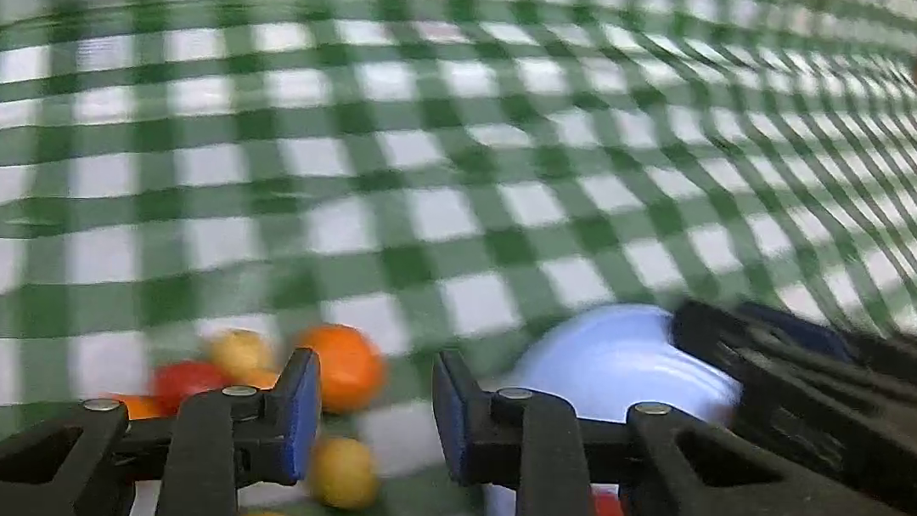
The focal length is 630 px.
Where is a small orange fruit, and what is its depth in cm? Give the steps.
Location: (352, 366)
Endpoints: (330, 324), (361, 407)
Size in pixels = √((361 − 330)² + (407 − 324)²) = 89 px
Physical size ≈ 3.8 cm
Depth = focal length × physical size / size in pixels = 630 × 3.8 / 89 = 26.9 cm
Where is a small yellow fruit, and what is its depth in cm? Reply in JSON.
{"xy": [343, 478], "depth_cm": 23.3}
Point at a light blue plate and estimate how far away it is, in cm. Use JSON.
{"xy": [611, 359], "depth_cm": 29.8}
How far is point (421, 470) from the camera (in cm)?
25.7
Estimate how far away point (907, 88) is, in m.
0.670
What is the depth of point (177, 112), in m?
0.365
